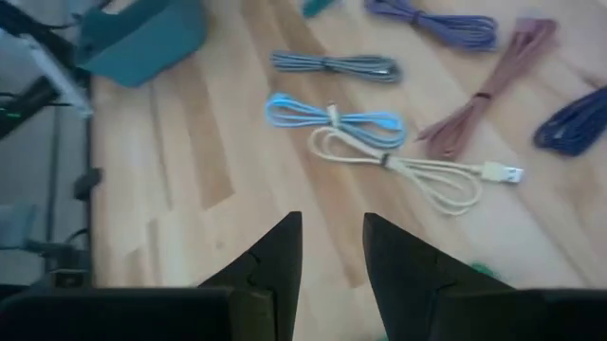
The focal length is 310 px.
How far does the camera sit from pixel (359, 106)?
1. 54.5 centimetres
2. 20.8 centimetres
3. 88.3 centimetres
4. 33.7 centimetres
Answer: 4
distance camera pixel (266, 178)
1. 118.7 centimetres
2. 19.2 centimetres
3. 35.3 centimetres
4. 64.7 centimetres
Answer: 3
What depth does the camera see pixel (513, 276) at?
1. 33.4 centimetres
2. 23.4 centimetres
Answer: 2
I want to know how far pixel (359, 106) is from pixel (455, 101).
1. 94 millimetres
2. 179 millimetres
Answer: 1
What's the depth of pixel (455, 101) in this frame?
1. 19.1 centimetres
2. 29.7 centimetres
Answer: 2
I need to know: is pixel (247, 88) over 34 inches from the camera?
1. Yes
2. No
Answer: 2
